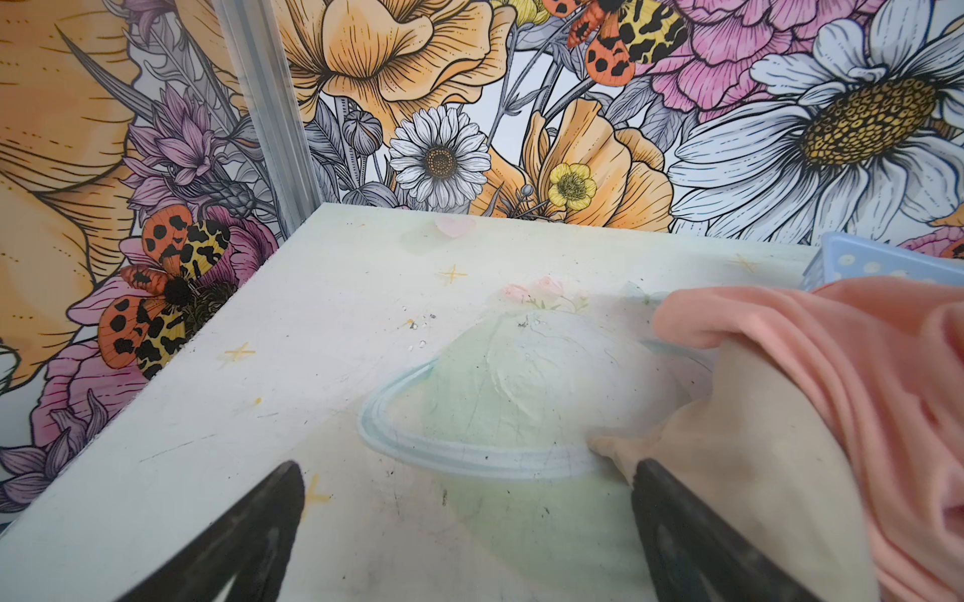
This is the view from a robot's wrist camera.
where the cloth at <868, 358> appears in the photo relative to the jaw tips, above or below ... above
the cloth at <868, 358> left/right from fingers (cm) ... right 17.6
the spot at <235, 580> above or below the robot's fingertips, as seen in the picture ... below
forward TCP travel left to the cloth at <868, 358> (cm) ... 5.6
